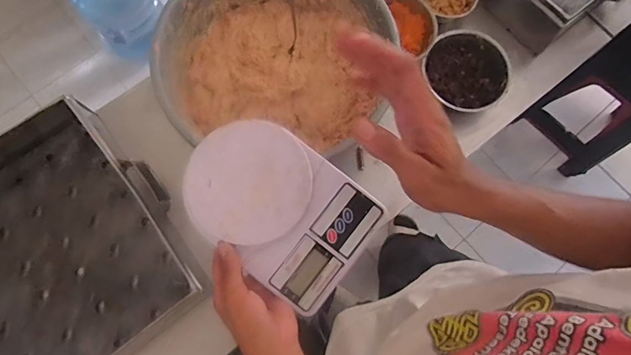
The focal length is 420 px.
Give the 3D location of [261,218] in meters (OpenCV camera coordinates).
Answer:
(-0.059, 0.044, 0.457)

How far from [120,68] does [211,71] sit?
1190 millimetres

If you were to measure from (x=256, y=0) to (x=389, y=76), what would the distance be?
1.706ft

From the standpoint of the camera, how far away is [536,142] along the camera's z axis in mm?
1603

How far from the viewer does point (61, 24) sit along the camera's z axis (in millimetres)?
1699

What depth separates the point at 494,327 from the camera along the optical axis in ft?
1.149

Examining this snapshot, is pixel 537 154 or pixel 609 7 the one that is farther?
pixel 537 154

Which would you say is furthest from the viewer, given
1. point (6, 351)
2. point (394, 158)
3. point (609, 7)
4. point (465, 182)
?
point (609, 7)

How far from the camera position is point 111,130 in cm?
78.0

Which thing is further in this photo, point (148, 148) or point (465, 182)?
point (148, 148)

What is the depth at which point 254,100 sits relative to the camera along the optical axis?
0.704 meters

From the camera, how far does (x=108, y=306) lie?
2.246 feet

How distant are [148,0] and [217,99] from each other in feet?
3.438

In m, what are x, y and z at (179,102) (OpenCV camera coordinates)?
(-0.228, -0.126, 0.701)

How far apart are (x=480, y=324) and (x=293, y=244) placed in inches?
7.93

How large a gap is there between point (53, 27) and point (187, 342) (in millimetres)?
1558

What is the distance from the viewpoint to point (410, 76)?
31.2 cm

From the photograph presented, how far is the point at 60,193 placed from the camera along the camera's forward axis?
74.4 cm

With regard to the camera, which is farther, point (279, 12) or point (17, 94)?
point (17, 94)

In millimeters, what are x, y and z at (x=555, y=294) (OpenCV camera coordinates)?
(207, 101, 361)

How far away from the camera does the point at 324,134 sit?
704 millimetres

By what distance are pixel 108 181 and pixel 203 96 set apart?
0.763 feet

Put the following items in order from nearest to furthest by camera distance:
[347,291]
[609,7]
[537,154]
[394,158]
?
[394,158]
[609,7]
[347,291]
[537,154]
